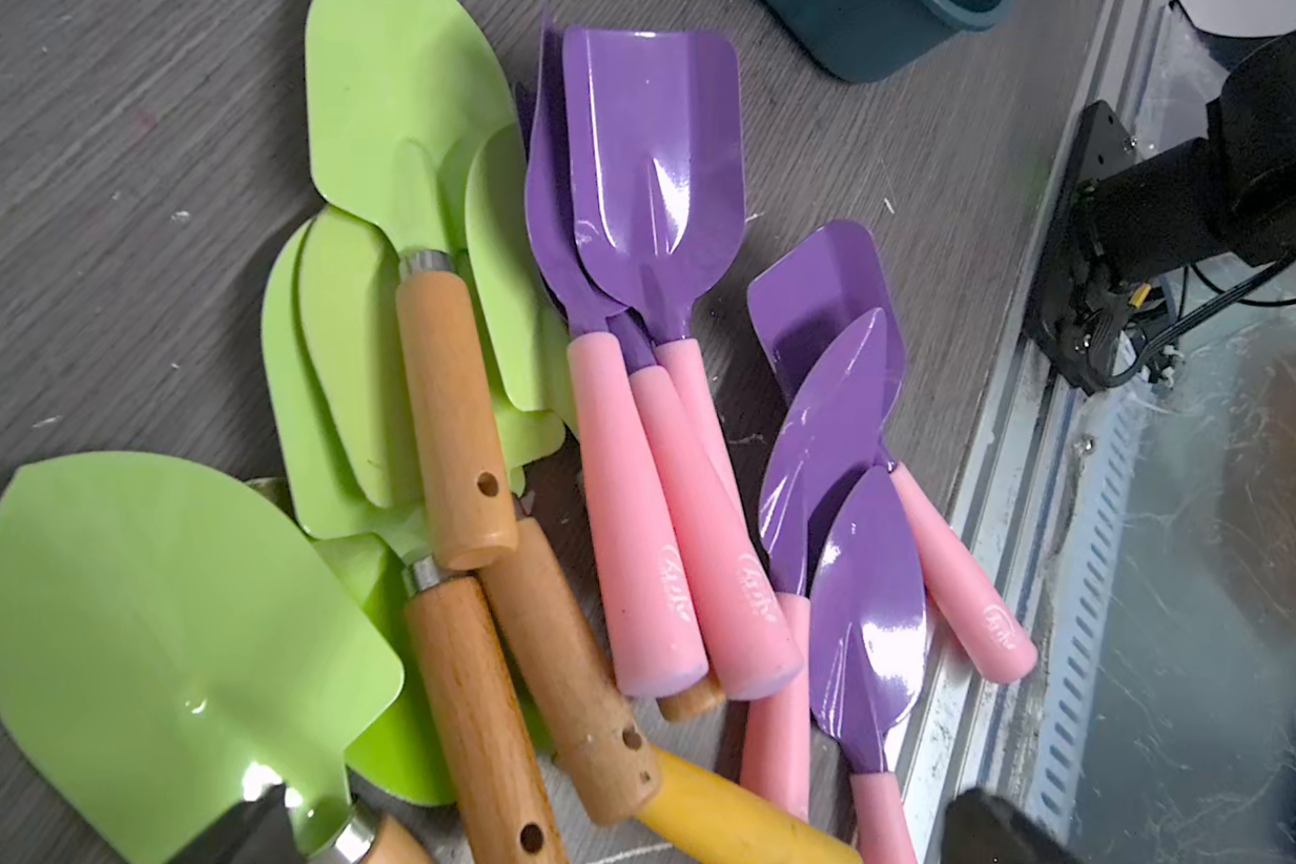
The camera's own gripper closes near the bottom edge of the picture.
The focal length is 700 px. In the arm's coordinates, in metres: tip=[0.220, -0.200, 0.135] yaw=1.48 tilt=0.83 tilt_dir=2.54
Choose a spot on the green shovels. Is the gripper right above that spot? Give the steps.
Green shovels: at (166, 621)
Spot straight below the gripper: (418, 737)
Offset right in the image ≈ -0.060 m
Offset up in the image ≈ 0.028 m
Image right, in the arm's axes = (cos(yaw), sin(yaw)) = (cos(1.48), sin(1.48)) = (0.091, 0.996)
Image up, in the arm's axes = (-sin(yaw), cos(yaw)) = (-0.996, 0.091)
Move = offset right × image right + offset up × image up = -0.060 × (0.091, 0.996) + 0.028 × (-0.996, 0.091) = (-0.033, -0.057) m
New position = tip + move = (0.220, -0.200) + (-0.033, -0.057) = (0.187, -0.257) m
Length of the move = √((-0.033)² + (-0.057)²) = 0.066 m
Lined up (within 0.02 m)? 0.066 ≥ 0.02, so no
